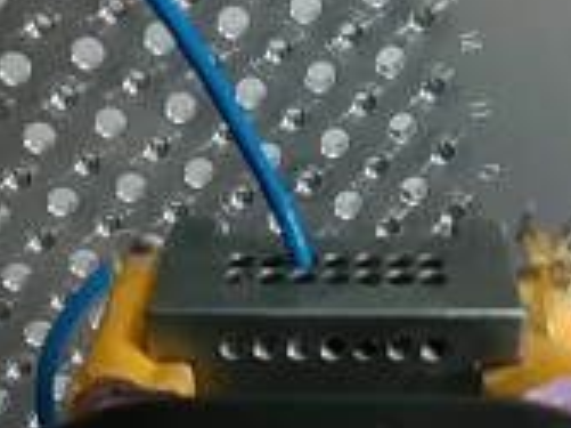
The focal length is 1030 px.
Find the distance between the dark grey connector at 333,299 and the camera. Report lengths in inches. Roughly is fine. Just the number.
5

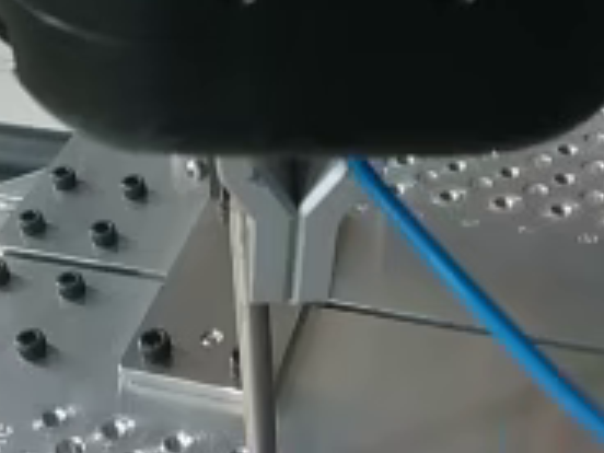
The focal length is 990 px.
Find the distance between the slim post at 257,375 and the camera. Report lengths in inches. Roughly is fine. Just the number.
10

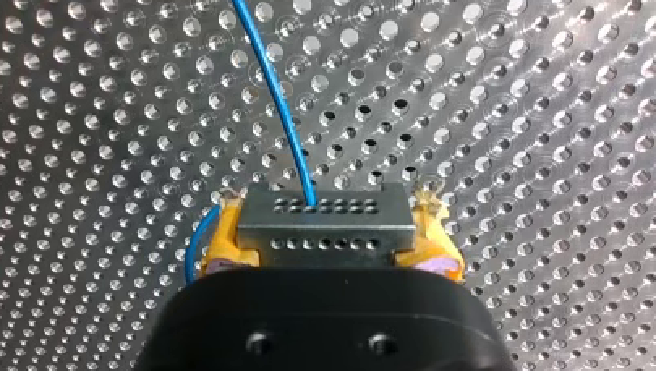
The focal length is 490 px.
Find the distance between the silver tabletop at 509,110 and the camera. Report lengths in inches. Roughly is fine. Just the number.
10

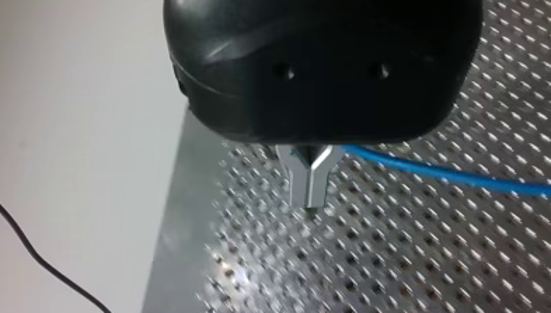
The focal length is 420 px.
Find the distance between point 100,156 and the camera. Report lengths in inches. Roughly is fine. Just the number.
18

